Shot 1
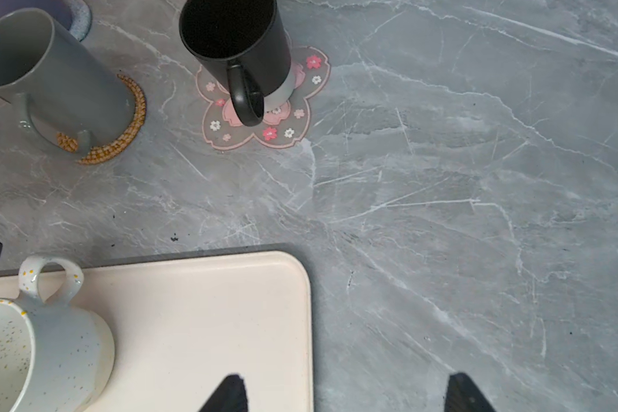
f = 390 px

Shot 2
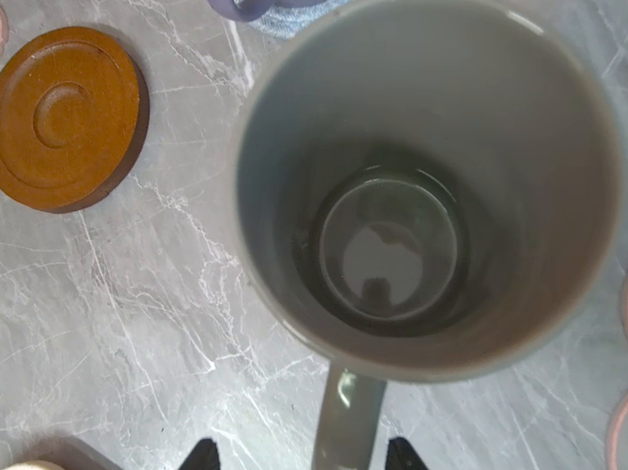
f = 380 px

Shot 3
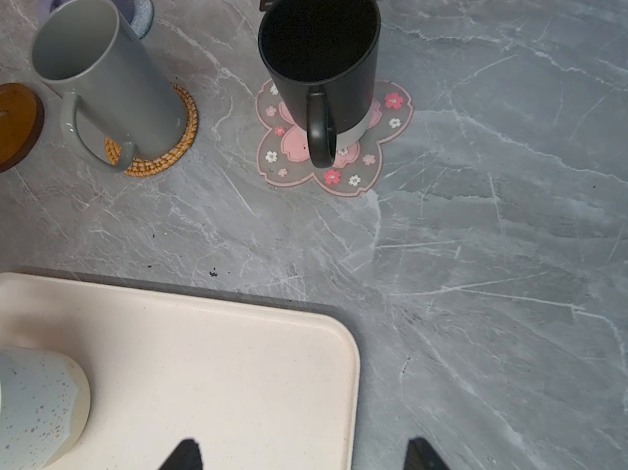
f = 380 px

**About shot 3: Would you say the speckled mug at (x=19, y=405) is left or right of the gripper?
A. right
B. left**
B

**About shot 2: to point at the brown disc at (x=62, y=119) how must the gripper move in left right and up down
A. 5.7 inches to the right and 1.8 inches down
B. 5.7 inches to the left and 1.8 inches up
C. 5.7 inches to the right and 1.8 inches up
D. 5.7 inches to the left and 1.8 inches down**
B

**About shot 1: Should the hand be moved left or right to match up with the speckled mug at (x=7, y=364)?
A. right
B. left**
B

